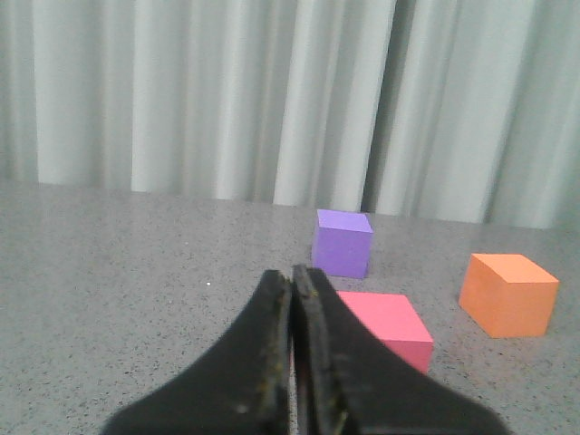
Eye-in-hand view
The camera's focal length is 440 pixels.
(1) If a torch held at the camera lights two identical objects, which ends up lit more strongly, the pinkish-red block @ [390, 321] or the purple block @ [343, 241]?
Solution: the pinkish-red block
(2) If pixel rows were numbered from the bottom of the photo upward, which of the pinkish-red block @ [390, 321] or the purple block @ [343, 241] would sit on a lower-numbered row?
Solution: the pinkish-red block
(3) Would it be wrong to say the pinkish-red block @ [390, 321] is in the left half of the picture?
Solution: yes
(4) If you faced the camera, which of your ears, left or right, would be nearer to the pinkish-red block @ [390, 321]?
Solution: left
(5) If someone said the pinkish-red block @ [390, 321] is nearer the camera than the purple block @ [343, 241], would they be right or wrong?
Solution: right
